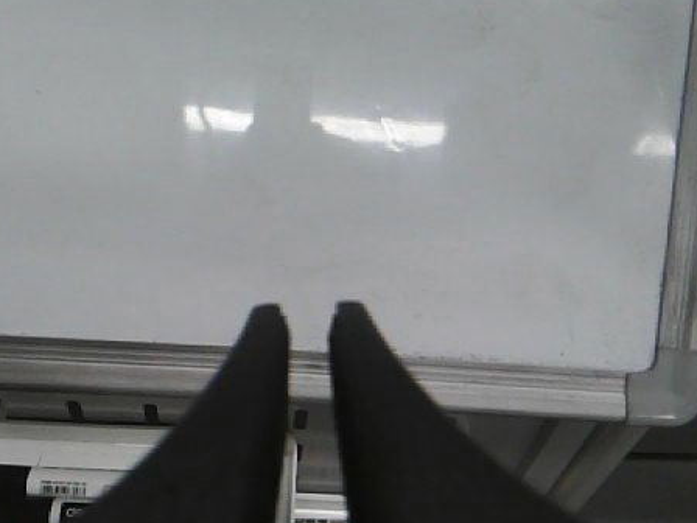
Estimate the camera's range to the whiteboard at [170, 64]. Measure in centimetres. 27.9
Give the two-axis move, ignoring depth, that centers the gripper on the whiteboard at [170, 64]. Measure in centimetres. left 5.1; up 0.2
